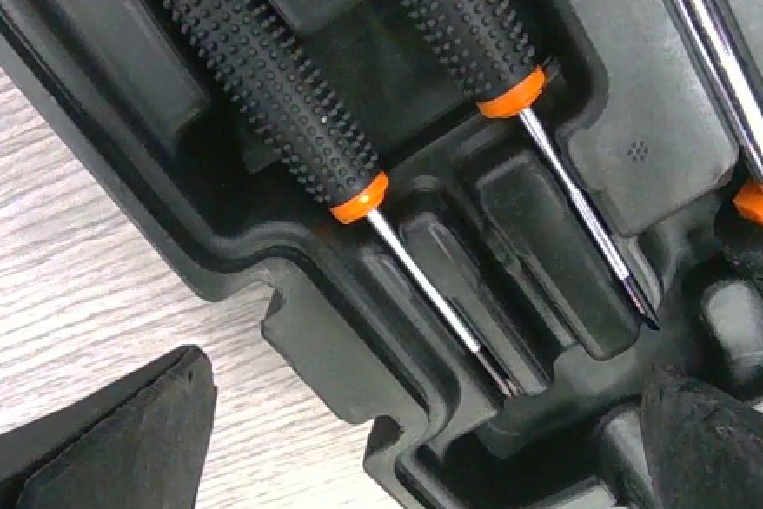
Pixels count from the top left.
If the large screwdriver seen at [228, 21] were slid sideways to the farther side edge of the photo, which edge would it reach, left or right?
right
Once the photo is flipped top to bottom, which side of the frame holds the tool case seen at [515, 473], left or right?
right
If an object at the centre and the large screwdriver seen at [228, 21] were listed from right to left, would the large screwdriver seen at [228, 21] be listed before or after the centre object?
after
